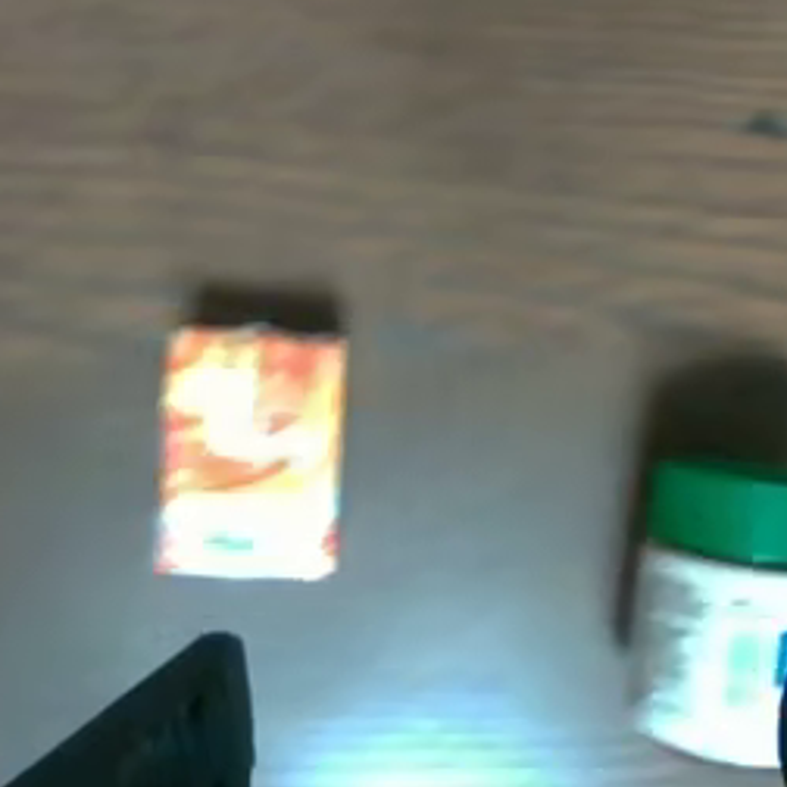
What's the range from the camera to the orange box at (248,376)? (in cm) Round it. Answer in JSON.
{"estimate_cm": 31}

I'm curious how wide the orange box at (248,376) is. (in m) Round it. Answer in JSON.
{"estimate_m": 0.05}

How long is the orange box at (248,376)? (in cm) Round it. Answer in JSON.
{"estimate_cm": 8}

